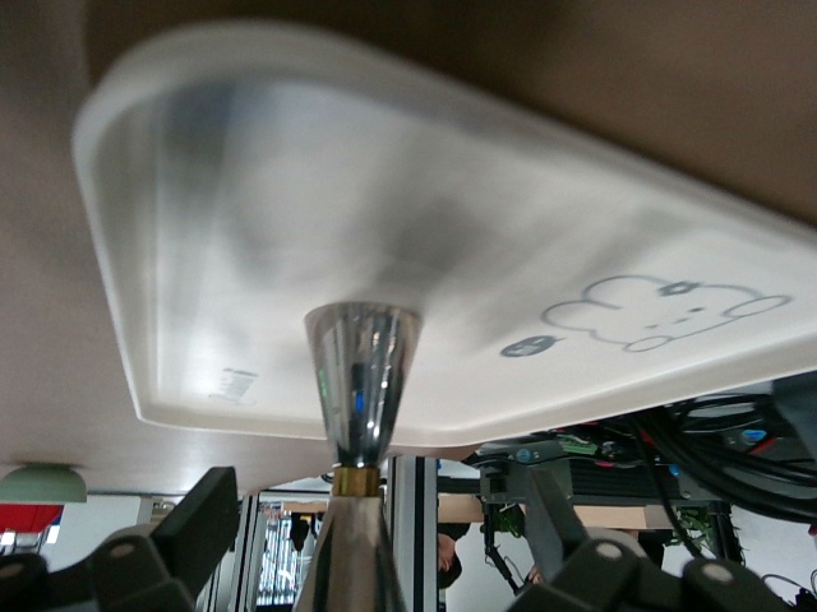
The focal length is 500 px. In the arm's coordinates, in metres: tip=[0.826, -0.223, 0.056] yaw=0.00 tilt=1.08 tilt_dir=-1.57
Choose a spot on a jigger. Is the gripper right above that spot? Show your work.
Jigger: pixel (361, 383)
Where the gripper would land: (384, 338)
Gap right in the image: about -0.006 m
Gap up in the image: about 0.024 m (as if seen from straight overhead; perspective puts the point's pixel below the landing spot)
Image right, in the arm's axes = (cos(yaw), sin(yaw)) = (cos(0.00), sin(0.00)) = (1.000, 0.000)
Image up, in the arm's axes = (-sin(yaw), cos(yaw)) = (0.000, 1.000)
Move = gap right * image right + gap up * image up = -0.006 * (1.000, 0.000) + 0.024 * (0.000, 1.000) = (-0.006, 0.024) m
Target = tip + move = (0.826, -0.223) + (-0.006, 0.024) = (0.820, -0.199) m
Length of the move = sqrt((-0.006)^2 + 0.024^2) = 0.025 m
Lined up (within 0.02 m)? 0.025 >= 0.02, so no
